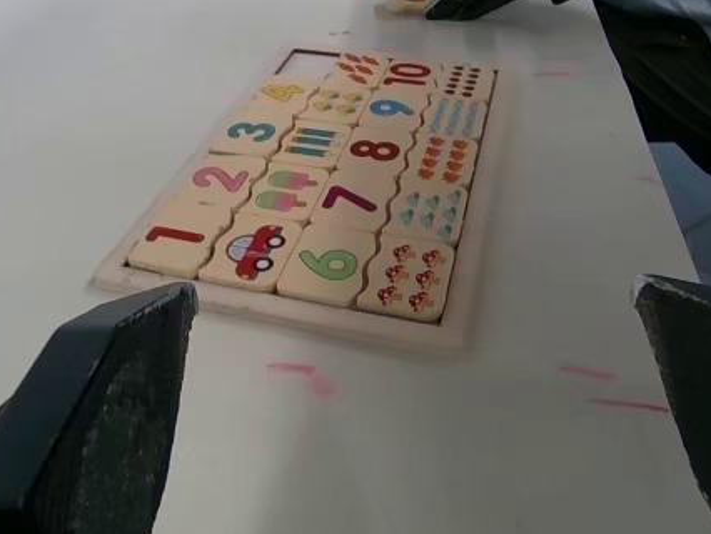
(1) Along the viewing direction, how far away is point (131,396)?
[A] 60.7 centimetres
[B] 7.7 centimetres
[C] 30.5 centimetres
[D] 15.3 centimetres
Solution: B
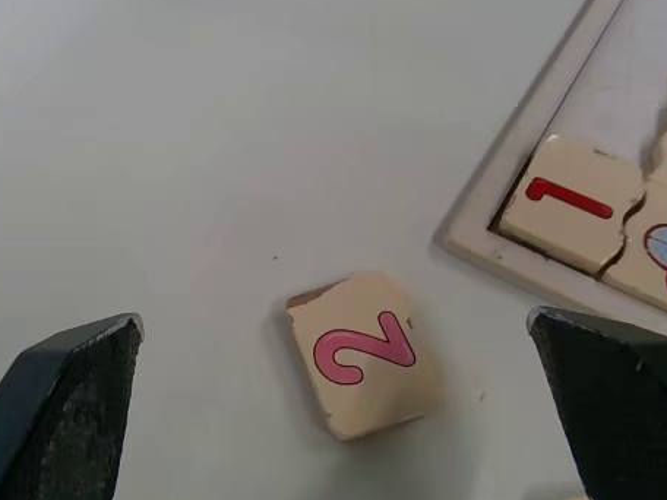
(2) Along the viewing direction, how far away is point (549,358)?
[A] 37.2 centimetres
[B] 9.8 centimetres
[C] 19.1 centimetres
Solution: B
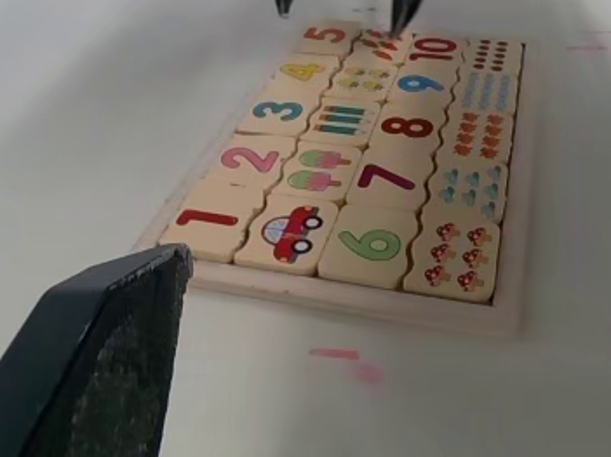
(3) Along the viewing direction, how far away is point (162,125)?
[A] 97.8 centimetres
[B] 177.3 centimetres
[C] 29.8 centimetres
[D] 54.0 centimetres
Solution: C
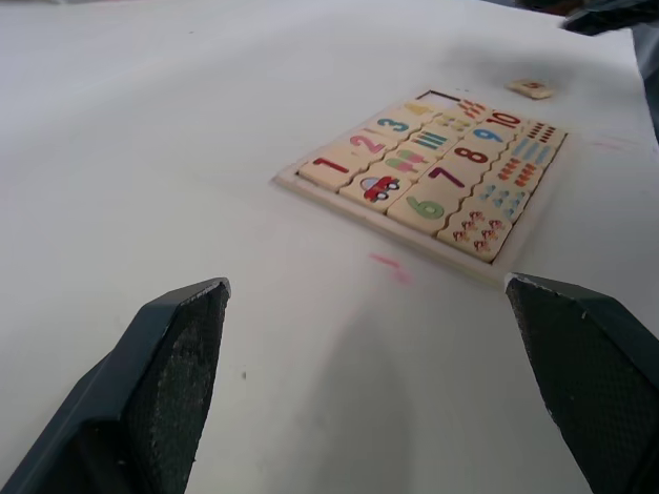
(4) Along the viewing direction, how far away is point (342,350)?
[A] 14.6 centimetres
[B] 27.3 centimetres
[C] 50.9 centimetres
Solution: A
